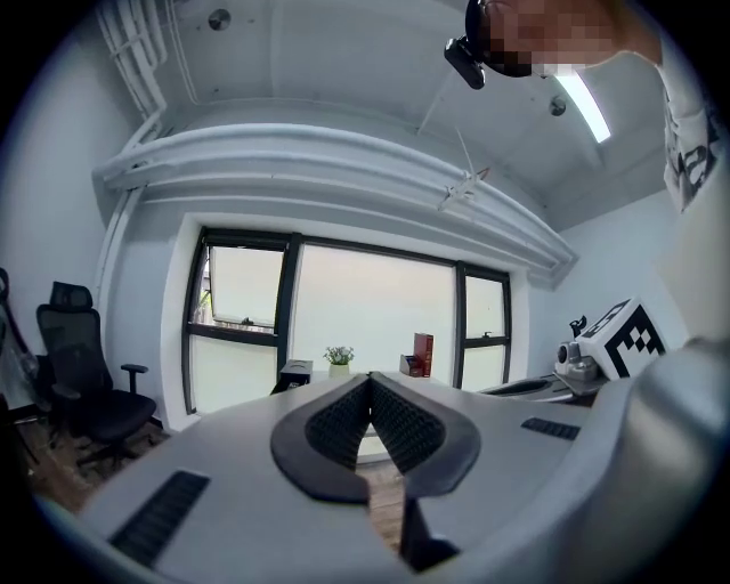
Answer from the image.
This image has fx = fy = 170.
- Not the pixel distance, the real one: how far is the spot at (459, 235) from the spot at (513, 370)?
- 183.0 cm
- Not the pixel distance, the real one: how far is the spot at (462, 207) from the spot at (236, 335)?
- 202.2 cm
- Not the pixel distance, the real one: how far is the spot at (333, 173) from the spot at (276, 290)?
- 105.1 cm
